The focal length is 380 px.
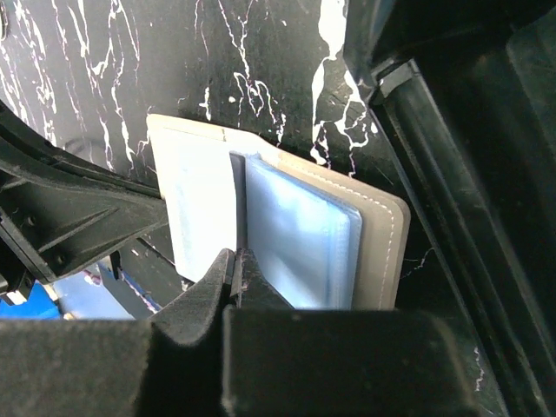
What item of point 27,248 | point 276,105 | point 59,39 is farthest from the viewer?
point 59,39

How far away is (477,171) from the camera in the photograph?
75 mm

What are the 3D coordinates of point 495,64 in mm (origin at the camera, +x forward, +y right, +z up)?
(86, 48, 32)

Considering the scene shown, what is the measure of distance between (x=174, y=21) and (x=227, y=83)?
0.045 m

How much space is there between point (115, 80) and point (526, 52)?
22.6 centimetres

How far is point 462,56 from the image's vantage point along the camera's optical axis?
0.079 metres

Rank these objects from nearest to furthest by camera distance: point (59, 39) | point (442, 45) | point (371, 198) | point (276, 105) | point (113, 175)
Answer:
point (442, 45) → point (371, 198) → point (276, 105) → point (113, 175) → point (59, 39)

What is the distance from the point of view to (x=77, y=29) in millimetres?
252

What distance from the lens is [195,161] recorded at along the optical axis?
0.185m

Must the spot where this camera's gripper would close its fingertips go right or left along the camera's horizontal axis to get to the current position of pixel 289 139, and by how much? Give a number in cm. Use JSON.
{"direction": "right", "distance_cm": 2.2}

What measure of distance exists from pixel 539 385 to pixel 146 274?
0.309 m

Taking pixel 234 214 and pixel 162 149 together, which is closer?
pixel 234 214

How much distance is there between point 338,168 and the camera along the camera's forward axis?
0.145 m

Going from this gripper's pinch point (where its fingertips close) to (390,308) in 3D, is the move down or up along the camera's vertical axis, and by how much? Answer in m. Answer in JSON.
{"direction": "down", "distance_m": 0.018}

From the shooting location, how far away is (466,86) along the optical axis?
0.078m

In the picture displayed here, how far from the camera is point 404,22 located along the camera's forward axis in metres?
0.063

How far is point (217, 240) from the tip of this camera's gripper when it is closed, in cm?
4.4

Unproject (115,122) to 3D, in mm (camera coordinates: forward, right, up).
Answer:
(262, -116, 61)

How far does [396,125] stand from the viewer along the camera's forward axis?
0.081m

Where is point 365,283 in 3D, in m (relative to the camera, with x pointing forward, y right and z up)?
(0.140, 0.032, -0.028)

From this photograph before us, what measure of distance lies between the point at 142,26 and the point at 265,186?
120 millimetres

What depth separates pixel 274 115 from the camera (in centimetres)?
15.7

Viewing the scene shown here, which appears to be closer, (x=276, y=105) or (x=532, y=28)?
(x=532, y=28)

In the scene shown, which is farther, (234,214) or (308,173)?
(234,214)

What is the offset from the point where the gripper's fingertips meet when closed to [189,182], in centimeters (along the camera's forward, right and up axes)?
(4.5, -2.9, 3.2)
